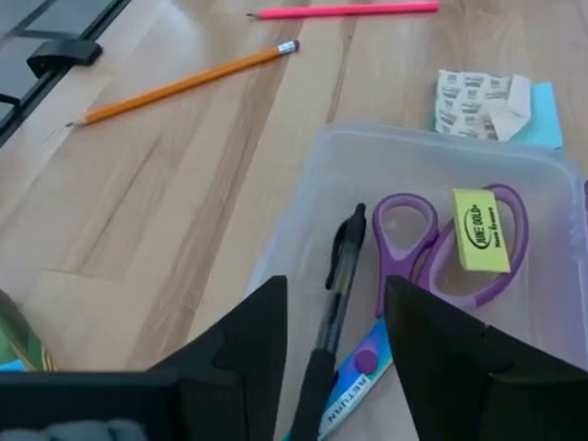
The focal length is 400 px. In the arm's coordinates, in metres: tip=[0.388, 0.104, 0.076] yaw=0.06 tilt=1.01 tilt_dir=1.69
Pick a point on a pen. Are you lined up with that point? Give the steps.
Pen: pixel (339, 276)
Where the gripper would land if lowered vertically: (336, 369)
Gap right in the image ≈ 0.004 m
Gap up in the image ≈ 0.046 m
Image right, in the arm's axes = (cos(yaw), sin(yaw)) = (cos(0.06), sin(0.06)) = (0.998, 0.060)
Image up, in the arm's axes = (-sin(yaw), cos(yaw)) = (-0.060, 0.998)
Move = gap right × image right + gap up × image up = 0.004 × (0.998, 0.060) + 0.046 × (-0.060, 0.998) = (0.001, 0.046) m
New position = tip + move = (0.388, 0.104) + (0.001, 0.046) = (0.389, 0.150) m
Length of the move = √(0.001² + 0.046²) = 0.046 m
Lined up (within 0.02 m)? 0.046 ≥ 0.02, so no
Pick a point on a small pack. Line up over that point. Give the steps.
Small pack: pixel (489, 101)
Where the gripper would land if lowered vertically: (336, 369)
Gap right in the image ≈ 0.106 m
Gap up in the image ≈ 0.163 m
Image right, in the arm's axes = (cos(yaw), sin(yaw)) = (cos(0.06), sin(0.06)) = (0.998, 0.060)
Image up, in the arm's axes = (-sin(yaw), cos(yaw)) = (-0.060, 0.998)
Move = gap right × image right + gap up × image up = 0.106 × (0.998, 0.060) + 0.163 × (-0.060, 0.998) = (0.096, 0.169) m
New position = tip + move = (0.388, 0.104) + (0.096, 0.169) = (0.484, 0.273) m
Length of the move = √(0.096² + 0.169²) = 0.194 m
Lined up before the move (within 0.02 m)? 0.194 ≥ 0.02, so no
